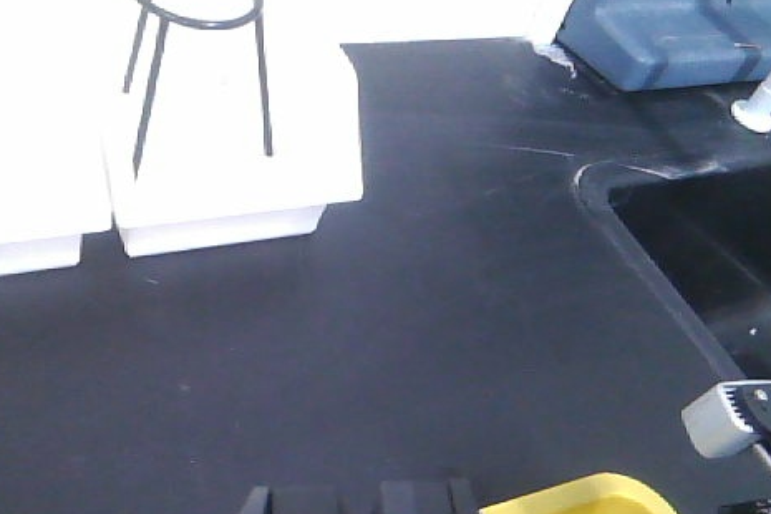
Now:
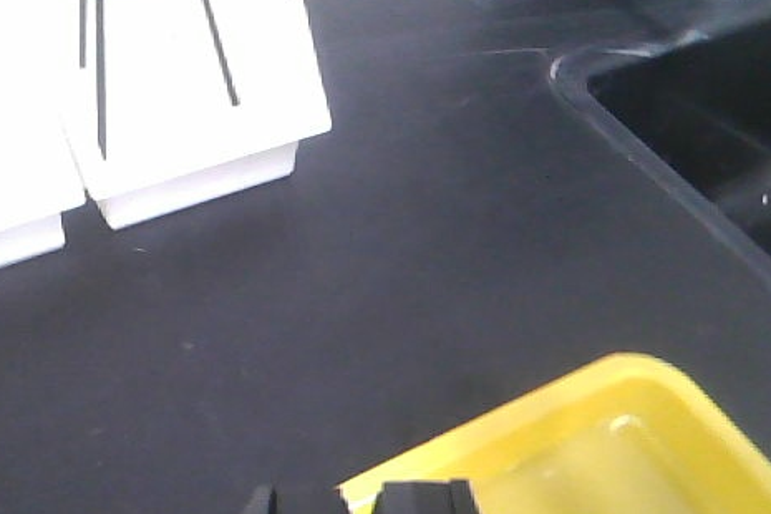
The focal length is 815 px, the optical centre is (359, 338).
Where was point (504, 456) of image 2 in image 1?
out of view
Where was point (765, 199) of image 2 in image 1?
[753, 331]
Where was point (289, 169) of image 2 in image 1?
[312, 229]
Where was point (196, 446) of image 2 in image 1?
[175, 493]
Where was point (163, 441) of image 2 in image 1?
[142, 482]
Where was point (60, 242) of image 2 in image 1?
[74, 261]
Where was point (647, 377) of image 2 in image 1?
[633, 499]
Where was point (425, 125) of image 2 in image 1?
[449, 207]
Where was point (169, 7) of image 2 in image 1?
[226, 53]
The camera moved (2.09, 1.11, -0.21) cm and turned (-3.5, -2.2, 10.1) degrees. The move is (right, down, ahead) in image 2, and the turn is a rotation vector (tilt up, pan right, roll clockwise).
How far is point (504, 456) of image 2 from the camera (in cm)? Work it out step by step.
Match in image 1: out of view, so can't triangulate
Depth by eye ≈ 43.8 cm
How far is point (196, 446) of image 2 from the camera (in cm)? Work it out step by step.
Match in image 1: (175, 493)
Lens distortion: small
Corrected for the turn = (175, 493) rotated by (3.5, 2.2, -10.1) degrees = (234, 468)
Disparity in x = 234 − 196 = 38 px
Pixels from centre = 234 − 359 = -125 px
Depth = (focal length × move right − pixels from centre × move ahead) / disparity = (815 × 2.09 − (-125) × (-0.21)) / 38 = (1703.35 − 26.25) / 38 = 1677.1 / 38 = 44.1 cm
